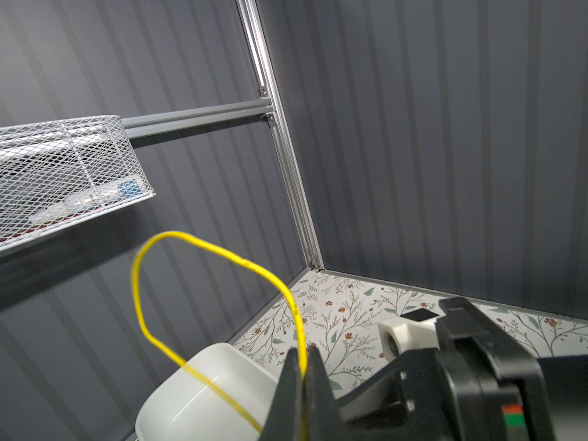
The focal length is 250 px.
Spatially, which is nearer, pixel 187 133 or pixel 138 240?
pixel 138 240

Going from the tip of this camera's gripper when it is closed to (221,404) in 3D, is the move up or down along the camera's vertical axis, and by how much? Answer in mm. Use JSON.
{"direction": "down", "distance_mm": 245}

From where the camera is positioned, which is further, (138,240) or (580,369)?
(138,240)

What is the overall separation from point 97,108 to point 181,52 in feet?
0.641

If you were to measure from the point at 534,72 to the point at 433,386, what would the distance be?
1.478 feet

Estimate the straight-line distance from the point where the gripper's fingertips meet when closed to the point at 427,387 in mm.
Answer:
69

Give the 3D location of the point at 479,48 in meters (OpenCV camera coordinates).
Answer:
(0.286, -0.247, 0.371)

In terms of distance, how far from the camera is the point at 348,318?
0.523 meters

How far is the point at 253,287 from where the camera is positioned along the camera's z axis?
2.135ft

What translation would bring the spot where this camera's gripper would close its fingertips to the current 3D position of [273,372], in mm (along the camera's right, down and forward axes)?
(-39, 212, 366)

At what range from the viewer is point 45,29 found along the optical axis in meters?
0.368

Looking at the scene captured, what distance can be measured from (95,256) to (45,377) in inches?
6.76

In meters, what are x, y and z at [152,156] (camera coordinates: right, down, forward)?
(-0.263, -0.112, 0.473)

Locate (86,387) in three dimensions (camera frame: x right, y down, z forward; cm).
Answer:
(-33.5, 25.3, 41.3)

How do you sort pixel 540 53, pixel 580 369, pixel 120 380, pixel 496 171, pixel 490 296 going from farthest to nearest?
pixel 490 296 > pixel 120 380 > pixel 496 171 > pixel 540 53 > pixel 580 369

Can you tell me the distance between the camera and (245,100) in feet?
2.026

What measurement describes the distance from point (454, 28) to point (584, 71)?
17.7cm

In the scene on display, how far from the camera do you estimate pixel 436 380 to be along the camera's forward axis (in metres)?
0.117

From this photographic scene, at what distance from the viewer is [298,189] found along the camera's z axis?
0.722 meters

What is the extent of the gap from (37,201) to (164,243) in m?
0.207

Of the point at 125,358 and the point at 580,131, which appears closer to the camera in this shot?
the point at 580,131

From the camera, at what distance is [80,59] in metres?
0.396

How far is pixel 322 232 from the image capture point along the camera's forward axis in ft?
2.453

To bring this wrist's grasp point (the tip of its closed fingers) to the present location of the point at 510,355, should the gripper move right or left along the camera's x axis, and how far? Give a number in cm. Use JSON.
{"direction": "right", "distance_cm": 7.1}

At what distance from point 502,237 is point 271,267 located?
0.521 metres

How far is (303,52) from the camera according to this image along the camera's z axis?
0.562m

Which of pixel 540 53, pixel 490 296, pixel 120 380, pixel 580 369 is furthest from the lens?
pixel 490 296
